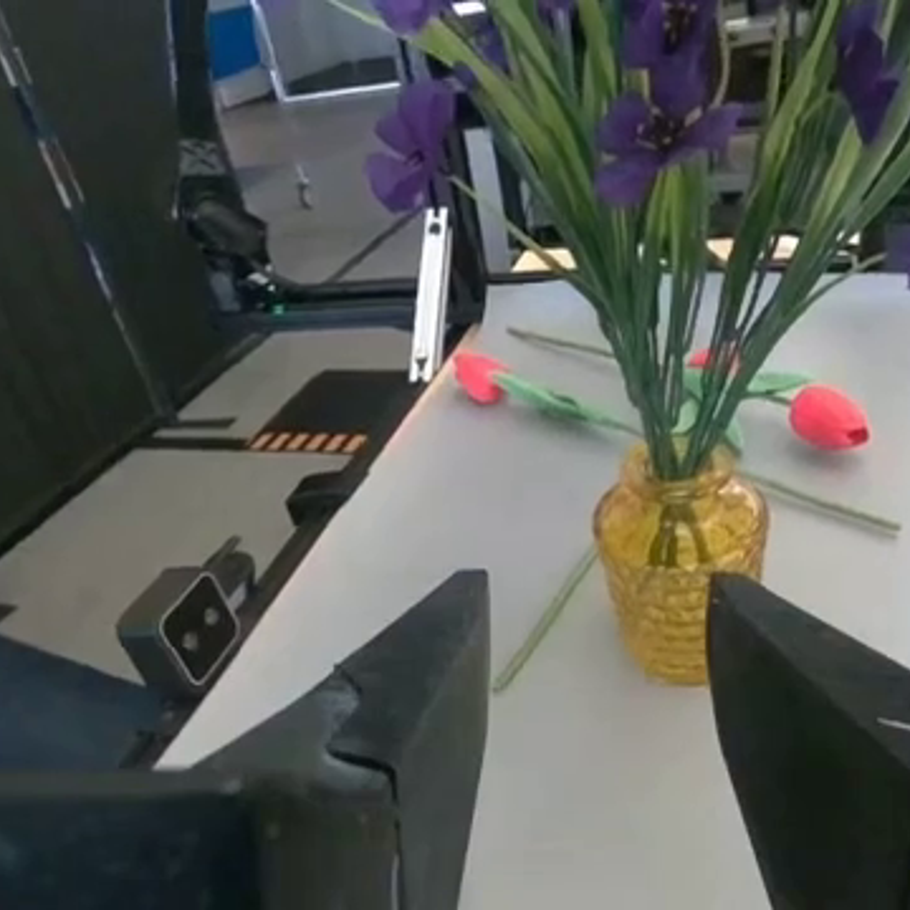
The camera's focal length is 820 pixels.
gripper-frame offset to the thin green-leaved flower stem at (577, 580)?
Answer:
Right 1.5 centimeters, down 15.2 centimeters, forward 27.9 centimeters.
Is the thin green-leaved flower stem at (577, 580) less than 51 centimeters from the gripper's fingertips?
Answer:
Yes.
